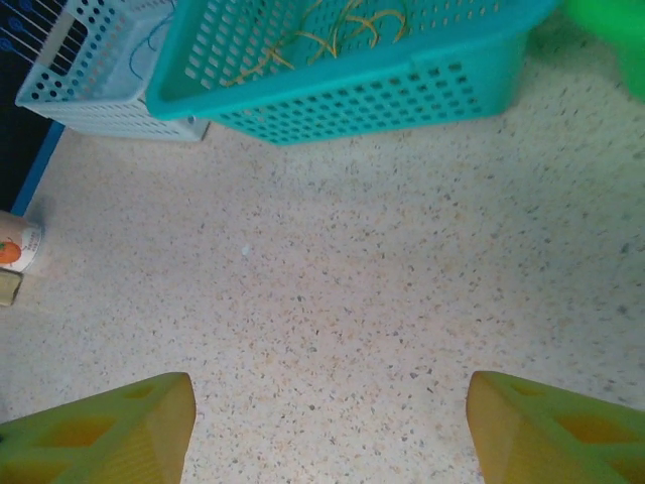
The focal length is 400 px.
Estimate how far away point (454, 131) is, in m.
0.267
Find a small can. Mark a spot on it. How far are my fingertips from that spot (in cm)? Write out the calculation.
Where the fingertips would meet: at (329, 392), depth ≈ 9.3 cm
Small can: at (21, 236), depth ≈ 49.4 cm
Ahead = object depth - fingertip depth = 49.4 - 9.3 = 40.1 cm
Right of the fingertips ≈ -38.4 cm
Down from the fingertips ≈ -4.7 cm
Straight-line distance = √(ahead² + right² + down²) = √(40.1² + (-38.4)² + (-4.7)²) = 55.7 cm
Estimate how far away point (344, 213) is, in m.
0.290
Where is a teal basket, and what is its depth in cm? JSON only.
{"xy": [454, 70], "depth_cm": 19.5}
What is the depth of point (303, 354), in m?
0.269
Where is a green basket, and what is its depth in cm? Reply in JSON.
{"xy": [617, 20], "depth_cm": 14.0}
